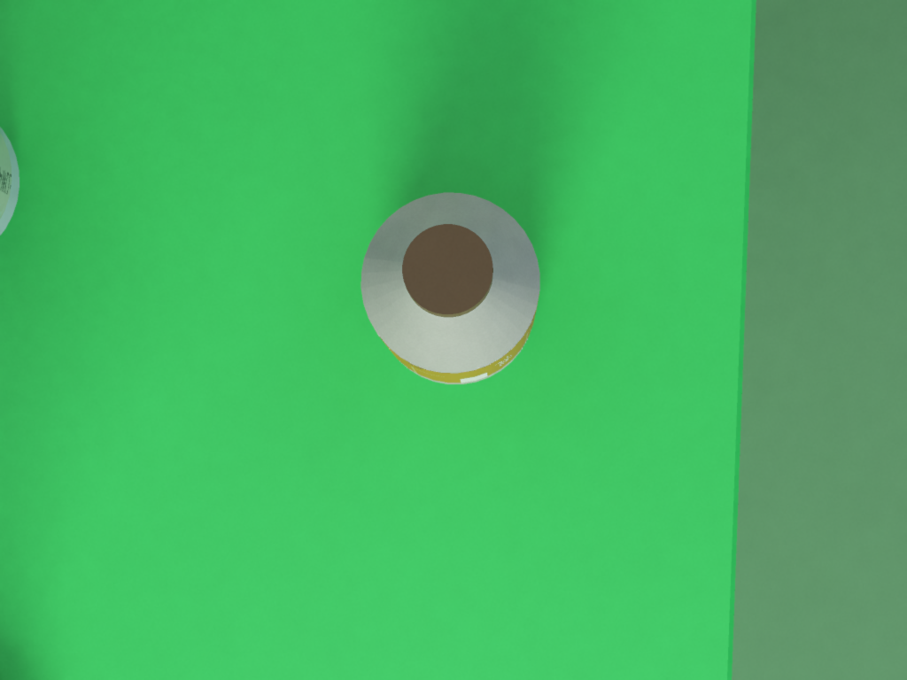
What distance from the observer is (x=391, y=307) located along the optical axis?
783mm

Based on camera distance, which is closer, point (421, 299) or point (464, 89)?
point (421, 299)

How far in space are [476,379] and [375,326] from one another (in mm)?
90

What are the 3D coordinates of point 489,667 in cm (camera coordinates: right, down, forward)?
(1.4, 12.7, 89.0)

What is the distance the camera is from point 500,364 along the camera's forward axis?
84.9 cm

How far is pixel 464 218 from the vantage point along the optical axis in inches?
30.78

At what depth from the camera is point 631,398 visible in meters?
0.896

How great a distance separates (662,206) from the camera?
0.901m

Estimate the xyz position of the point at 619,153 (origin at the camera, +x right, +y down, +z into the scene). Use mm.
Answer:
(66, -74, 902)

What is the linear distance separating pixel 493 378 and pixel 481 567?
0.243 ft

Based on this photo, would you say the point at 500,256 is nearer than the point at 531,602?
Yes

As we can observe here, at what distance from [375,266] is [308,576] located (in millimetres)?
160

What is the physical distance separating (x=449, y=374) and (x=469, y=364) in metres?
0.024

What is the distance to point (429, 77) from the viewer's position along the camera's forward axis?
2.972 ft

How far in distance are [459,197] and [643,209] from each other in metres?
0.127

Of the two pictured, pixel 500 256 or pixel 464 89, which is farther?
pixel 464 89

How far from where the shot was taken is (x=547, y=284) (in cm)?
90.0

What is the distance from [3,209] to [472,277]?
228 mm

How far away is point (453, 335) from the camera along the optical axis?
778 millimetres

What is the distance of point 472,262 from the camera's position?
752 millimetres

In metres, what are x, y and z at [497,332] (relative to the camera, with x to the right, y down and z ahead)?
(0.015, -0.003, 0.785)
